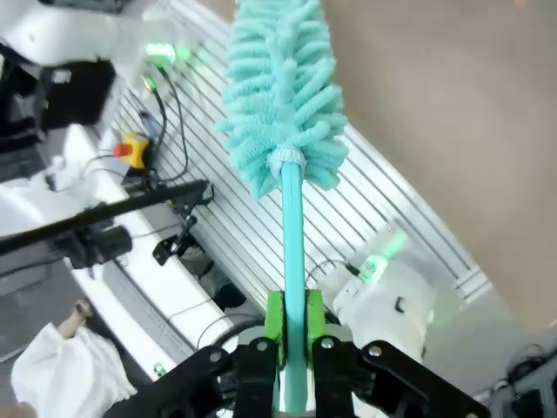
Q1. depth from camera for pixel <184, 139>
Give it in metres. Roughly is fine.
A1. Somewhere near 0.68 metres.

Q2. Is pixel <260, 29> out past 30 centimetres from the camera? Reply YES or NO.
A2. NO

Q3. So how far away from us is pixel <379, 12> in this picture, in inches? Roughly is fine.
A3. Pixel <379, 12> sits about 13 inches away.

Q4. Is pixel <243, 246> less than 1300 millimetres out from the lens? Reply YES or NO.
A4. YES

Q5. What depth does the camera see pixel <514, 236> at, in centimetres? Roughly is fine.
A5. Somewhere near 33 centimetres.

